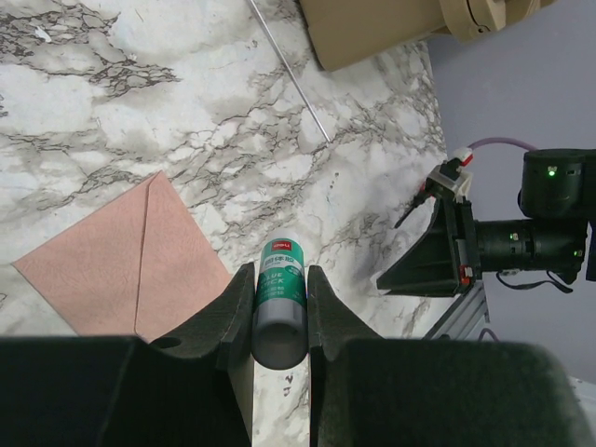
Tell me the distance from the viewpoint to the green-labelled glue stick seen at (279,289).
4.4 in.
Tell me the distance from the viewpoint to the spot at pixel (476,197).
28.6 in.
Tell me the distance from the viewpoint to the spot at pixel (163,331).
10.3 in.
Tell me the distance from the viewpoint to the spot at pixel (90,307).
9.0 in.
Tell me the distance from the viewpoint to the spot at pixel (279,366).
1.7 in.
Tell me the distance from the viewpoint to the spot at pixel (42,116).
8.7 in.
